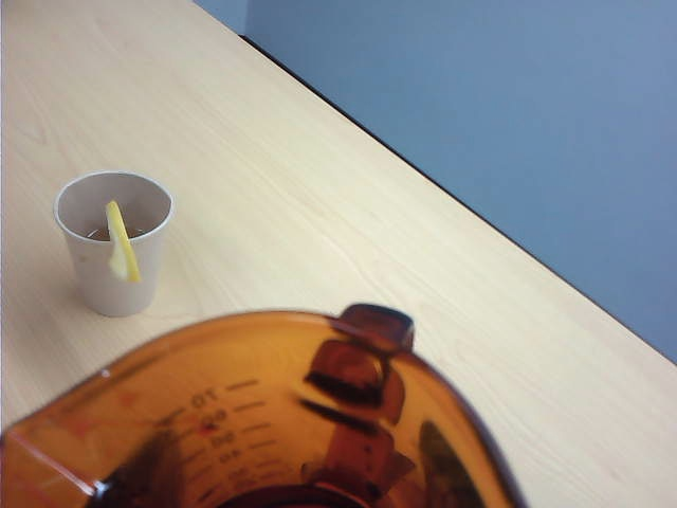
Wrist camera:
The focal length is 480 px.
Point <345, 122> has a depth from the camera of 70.3 cm.
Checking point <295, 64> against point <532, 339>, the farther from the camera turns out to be point <295, 64>.
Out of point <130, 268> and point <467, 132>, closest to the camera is point <130, 268>.
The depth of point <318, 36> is 199.8 cm.
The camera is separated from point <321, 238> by 51.0 cm.
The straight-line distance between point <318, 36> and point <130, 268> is 192.9 cm.
